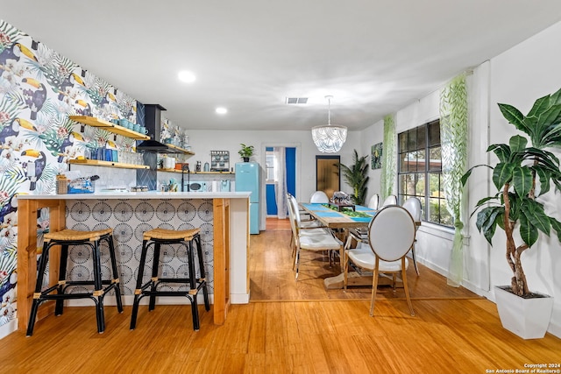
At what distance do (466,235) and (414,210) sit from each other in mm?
671

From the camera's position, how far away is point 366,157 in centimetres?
656

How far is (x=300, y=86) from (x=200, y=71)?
1251 millimetres

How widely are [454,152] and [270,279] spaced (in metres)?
2.64

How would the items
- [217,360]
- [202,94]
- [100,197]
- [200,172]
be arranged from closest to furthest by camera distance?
[217,360] < [100,197] < [202,94] < [200,172]

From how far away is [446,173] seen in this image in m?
3.49

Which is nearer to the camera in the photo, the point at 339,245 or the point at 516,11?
the point at 516,11

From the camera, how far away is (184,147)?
20.1 feet

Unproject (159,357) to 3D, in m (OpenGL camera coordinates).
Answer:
(-0.82, -1.16, -1.93)

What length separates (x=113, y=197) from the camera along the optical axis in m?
2.31

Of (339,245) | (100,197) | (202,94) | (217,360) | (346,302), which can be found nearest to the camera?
(217,360)

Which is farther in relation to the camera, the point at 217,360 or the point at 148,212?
the point at 148,212

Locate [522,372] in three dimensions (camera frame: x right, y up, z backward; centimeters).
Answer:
(151, -116, -177)

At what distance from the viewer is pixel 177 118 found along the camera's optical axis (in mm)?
5633

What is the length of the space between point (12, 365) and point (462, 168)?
13.9ft

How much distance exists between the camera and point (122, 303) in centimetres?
268

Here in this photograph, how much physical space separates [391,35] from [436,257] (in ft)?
9.42

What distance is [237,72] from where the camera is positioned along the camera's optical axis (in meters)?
3.20

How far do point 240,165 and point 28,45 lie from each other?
418cm

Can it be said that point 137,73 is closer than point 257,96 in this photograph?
Yes

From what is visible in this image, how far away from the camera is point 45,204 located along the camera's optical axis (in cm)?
244

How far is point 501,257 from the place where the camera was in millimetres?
2730

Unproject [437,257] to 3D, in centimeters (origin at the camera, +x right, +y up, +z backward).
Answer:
(209, -93, -378)
